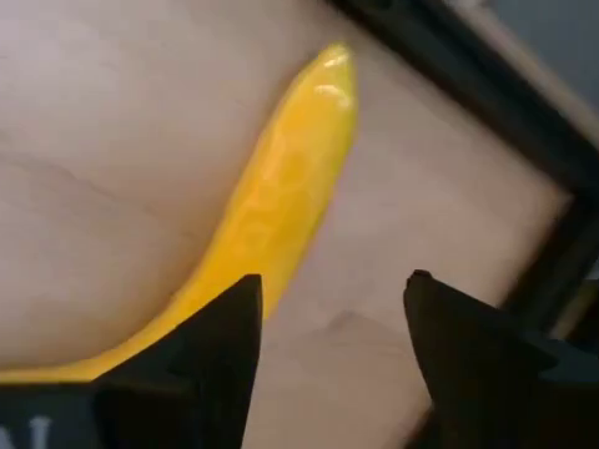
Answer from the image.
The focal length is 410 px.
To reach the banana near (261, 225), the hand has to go left.
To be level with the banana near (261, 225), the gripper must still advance 2 inches.
